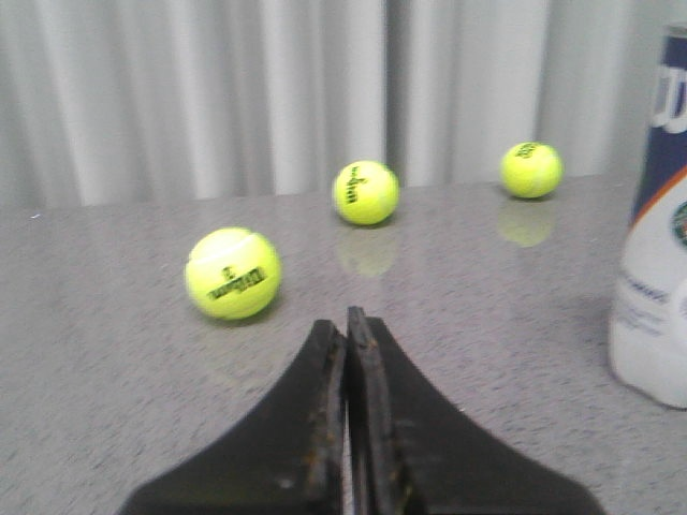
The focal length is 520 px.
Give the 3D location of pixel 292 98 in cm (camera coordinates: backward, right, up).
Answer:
(-62.3, -6.1, 16.0)

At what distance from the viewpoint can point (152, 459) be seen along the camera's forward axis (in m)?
0.281

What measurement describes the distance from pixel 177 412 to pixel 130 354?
7.7 cm

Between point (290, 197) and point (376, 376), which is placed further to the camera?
point (290, 197)

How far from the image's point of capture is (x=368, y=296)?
0.430 m

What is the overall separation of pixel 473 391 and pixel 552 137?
0.539 meters

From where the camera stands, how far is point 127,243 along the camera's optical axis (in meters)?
0.552

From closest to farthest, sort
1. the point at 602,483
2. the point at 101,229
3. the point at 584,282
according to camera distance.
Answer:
the point at 602,483
the point at 584,282
the point at 101,229

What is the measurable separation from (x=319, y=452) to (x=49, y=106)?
2.089 feet

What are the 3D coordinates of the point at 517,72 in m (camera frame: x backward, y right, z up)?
(-0.672, 0.220, 0.205)

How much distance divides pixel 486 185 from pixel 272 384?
0.438 m

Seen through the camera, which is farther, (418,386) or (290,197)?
(290,197)

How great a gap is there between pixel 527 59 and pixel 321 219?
33.3 cm

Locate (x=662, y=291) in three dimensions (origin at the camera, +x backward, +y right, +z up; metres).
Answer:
(-0.285, 0.171, -0.031)

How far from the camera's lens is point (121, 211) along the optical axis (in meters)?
0.639

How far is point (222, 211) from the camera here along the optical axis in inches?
24.63

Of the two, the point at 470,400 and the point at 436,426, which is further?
the point at 470,400

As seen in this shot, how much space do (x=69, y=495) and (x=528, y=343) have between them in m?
0.285

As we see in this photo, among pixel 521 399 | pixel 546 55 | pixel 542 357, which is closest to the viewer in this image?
pixel 521 399

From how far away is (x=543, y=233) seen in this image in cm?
52.7

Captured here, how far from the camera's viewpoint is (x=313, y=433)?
73mm

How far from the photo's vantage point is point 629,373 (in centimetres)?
31.2

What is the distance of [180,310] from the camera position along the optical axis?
42.1 cm
